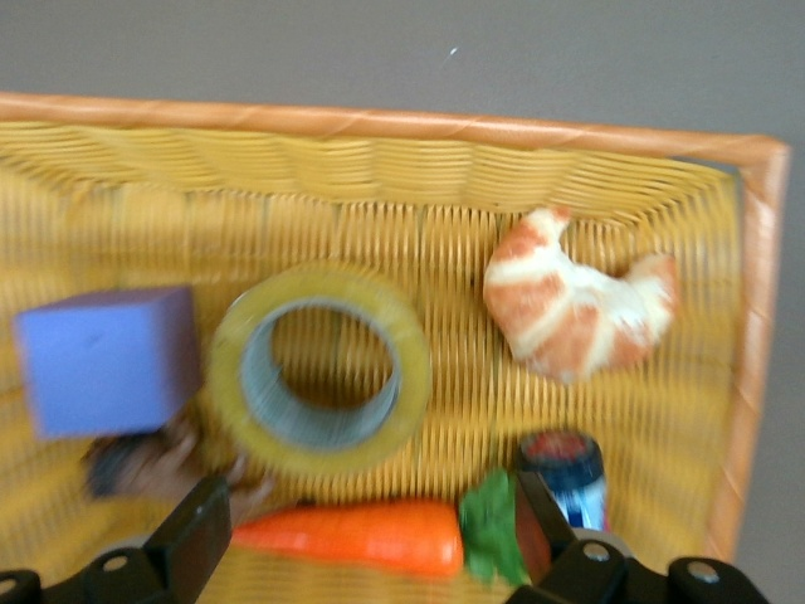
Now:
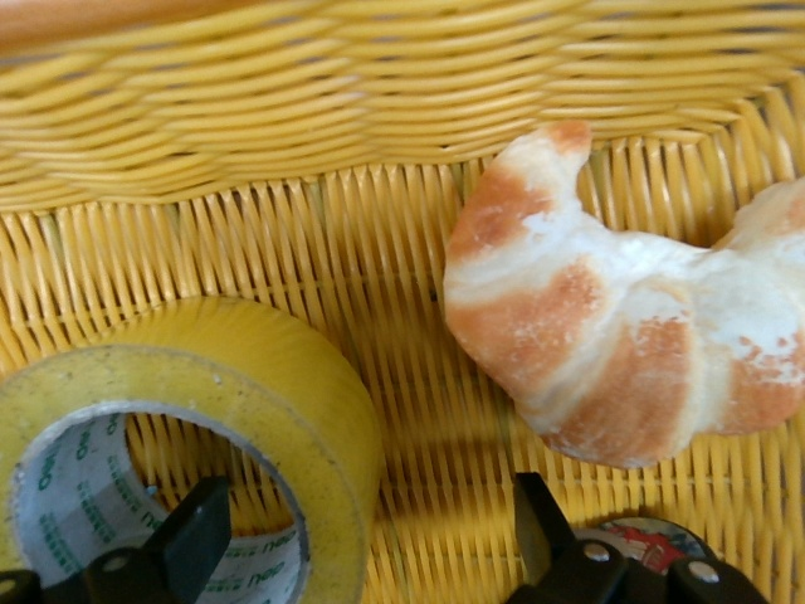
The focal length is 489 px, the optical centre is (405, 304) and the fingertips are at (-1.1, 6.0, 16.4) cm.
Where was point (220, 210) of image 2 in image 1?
[364, 212]
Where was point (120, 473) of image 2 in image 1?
[269, 353]
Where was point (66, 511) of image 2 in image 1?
[258, 360]
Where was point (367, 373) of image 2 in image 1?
[425, 321]
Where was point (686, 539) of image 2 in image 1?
[585, 438]
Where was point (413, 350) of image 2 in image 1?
[454, 312]
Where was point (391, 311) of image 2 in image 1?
[447, 287]
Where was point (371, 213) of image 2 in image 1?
[448, 230]
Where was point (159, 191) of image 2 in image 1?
[335, 196]
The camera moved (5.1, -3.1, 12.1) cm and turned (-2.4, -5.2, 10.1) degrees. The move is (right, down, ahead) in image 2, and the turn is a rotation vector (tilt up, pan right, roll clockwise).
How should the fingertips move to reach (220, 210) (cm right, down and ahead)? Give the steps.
Match in image 1: (364, 212)
Lens distortion: small
Without the rotation = (364, 212) rotated by (2.4, 5.2, -10.1) degrees = (391, 196)
Parallax in x = 391 - 220 = 171 px
Pixels from centre = 391 - 405 = -14 px
Depth = (focal length * move right - pixels from centre * move ahead) / parallax = (489 * 5.1 - (-14) * 12.1) / 171 = (2493.9 - (-169.4)) / 171 = 2663.3 / 171 = 15.6 cm
Right of the camera = (x - centre x) * depth / focal length = (220 - 405) * 15.6 / 489 = -5.9 cm
Down from the camera = (y - centre y) * depth / focal length = (210 - 304) * 15.6 / 489 = -3.0 cm
Offset = (right, down, depth) - fingertips = (-5.9, -3.0, 15.6) - (-1.1, 6.0, 16.4) = (-4.8, -9.0, -0.8) cm
Between the fingers? no
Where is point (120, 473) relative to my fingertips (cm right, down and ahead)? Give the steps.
Match in image 1: (269, 353)
Lens distortion: small
Without the rotation = (269, 353) rotated by (2.4, 5.2, -10.1) degrees = (325, 350)
Parallax in x = 325 - 120 = 205 px
Pixels from centre = 325 - 405 = -80 px
Depth = (focal length * move right - pixels from centre * move ahead) / parallax = (489 * 5.1 - (-80) * 12.1) / 205 = (2493.9 - (-968)) / 205 = 3461.9 / 205 = 16.9 cm
Right of the camera: about -10.0 cm
Down from the camera: about 5.9 cm
Offset = (right, down, depth) - fingertips = (-10.0, 5.9, 16.9) - (-1.1, 6.0, 16.4) = (-8.9, -0.1, 0.5) cm
Between the fingers? no
